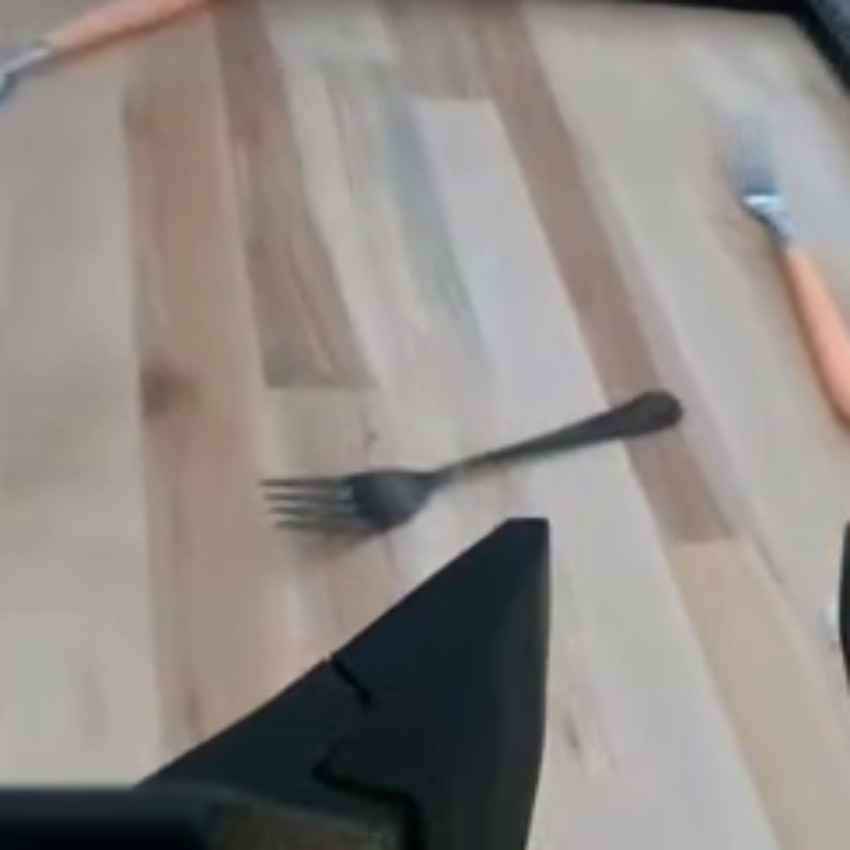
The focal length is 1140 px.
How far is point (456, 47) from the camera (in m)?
0.599
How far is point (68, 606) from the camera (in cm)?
34.0
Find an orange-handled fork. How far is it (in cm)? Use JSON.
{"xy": [844, 376], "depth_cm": 48.8}
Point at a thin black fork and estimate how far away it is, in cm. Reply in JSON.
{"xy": [372, 498], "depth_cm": 39.3}
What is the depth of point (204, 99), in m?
0.516
